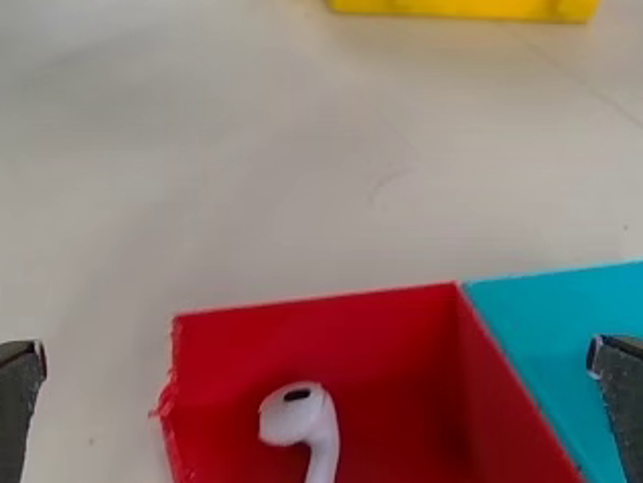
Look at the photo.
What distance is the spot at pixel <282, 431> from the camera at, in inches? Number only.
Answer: 7.7
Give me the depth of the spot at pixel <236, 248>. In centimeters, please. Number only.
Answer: 26.1
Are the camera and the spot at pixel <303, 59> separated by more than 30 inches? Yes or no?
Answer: No.
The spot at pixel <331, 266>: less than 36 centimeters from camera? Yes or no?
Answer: Yes.
